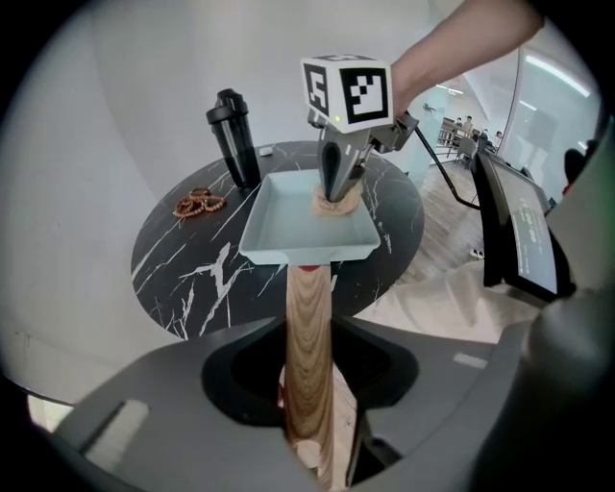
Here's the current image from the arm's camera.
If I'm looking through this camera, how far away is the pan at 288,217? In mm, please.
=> 236 mm, roughly.
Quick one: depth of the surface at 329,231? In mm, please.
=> Roughly 211 mm from the viewpoint.
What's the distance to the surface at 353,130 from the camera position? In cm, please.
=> About 11.2 cm from the camera.
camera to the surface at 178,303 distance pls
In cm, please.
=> That's 15.1 cm.
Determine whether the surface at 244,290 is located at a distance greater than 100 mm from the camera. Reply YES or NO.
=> YES
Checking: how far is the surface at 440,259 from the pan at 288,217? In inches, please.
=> Around 50.6 in, point to point.
